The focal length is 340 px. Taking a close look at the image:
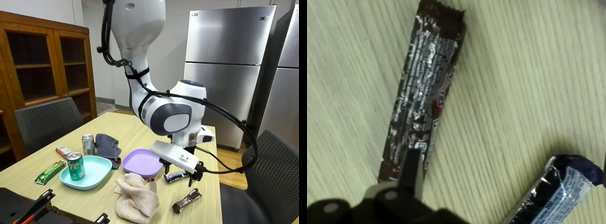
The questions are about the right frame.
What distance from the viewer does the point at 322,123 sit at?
0.232 m

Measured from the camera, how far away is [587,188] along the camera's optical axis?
0.829ft

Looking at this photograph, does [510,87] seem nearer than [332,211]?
No

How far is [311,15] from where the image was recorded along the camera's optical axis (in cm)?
20.7

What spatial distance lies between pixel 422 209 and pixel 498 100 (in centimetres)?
14.7

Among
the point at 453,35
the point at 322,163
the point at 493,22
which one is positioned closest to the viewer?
the point at 453,35

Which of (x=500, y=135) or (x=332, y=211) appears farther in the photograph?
(x=500, y=135)

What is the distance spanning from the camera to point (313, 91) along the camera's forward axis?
0.224 m

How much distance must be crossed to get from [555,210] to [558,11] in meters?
0.142

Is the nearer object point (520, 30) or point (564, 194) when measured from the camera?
point (520, 30)

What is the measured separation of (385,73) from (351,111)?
36mm

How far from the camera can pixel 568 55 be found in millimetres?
231

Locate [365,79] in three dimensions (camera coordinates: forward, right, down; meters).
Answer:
(0.224, -0.060, -0.021)

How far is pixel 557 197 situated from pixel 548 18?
0.126 m

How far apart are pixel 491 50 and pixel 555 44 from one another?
0.043m

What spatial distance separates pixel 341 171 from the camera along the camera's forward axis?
0.247 metres

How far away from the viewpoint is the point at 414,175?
12.9cm

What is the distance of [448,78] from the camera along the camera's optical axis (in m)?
0.212

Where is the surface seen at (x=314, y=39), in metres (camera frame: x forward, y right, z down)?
(0.212, -0.089, -0.045)

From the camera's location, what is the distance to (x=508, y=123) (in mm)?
246

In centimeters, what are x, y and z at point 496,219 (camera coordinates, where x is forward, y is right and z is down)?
(27.6, 3.3, 8.8)

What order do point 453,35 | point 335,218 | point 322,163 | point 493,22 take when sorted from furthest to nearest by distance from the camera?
1. point 322,163
2. point 493,22
3. point 453,35
4. point 335,218

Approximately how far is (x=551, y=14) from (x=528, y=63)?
3.4 cm
